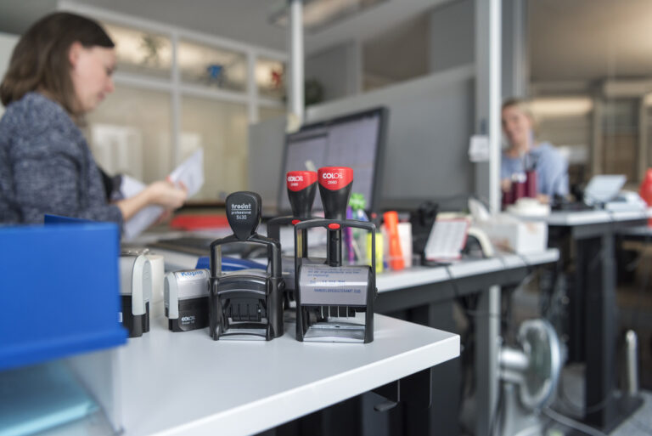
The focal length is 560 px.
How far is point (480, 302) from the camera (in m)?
1.716
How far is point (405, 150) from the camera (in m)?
1.965
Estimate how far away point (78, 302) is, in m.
0.663
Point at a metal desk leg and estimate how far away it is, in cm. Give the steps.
Location: (599, 327)
Edges: (599, 237), (601, 427)
Apparent size = √((601 − 599)² + (427 − 237)²) = 190 px
True size ≈ 75.4 cm
Distance from the camera = focal length × true size / apparent size = 560 × 75.4 / 190 = 222.2 cm
